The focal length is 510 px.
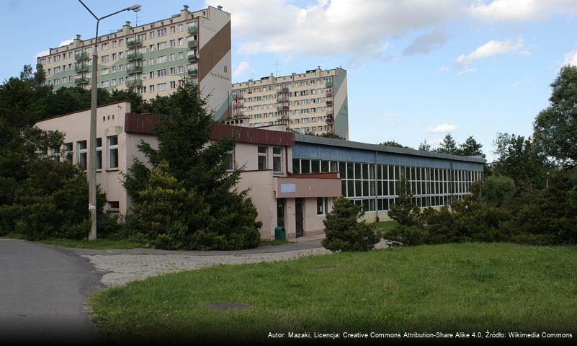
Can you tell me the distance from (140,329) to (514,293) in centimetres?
664

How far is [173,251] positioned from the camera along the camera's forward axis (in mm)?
20484

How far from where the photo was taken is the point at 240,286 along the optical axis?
1024 centimetres

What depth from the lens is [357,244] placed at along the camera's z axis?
58.0 feet

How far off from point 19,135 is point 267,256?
1473 centimetres

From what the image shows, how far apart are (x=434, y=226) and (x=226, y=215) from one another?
28.9 feet

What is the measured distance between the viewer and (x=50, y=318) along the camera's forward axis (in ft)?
25.2

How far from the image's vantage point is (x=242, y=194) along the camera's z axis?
24359 millimetres

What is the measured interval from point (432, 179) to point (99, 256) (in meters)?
46.2

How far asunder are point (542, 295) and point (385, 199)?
128 feet

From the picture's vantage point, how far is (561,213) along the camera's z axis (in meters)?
19.9

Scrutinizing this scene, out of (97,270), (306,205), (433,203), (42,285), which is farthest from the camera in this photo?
(433,203)

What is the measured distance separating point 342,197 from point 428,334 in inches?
456

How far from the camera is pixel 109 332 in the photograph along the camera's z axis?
692cm

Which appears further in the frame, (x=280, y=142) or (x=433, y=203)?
(x=433, y=203)

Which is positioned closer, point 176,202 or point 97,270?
point 97,270

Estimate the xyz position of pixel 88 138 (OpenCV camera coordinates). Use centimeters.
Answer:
(-1060, -181, 2725)

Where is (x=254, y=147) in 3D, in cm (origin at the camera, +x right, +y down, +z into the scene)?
(-214, -162, 3256)

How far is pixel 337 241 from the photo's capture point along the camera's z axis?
17.5 metres

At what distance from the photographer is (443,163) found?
6019 centimetres

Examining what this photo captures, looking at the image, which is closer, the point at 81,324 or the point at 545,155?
the point at 81,324

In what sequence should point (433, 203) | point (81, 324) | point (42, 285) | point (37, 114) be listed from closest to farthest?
point (81, 324) < point (42, 285) < point (37, 114) < point (433, 203)

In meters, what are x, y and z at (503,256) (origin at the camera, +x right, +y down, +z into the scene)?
(6.07, 2.37, 14.52)
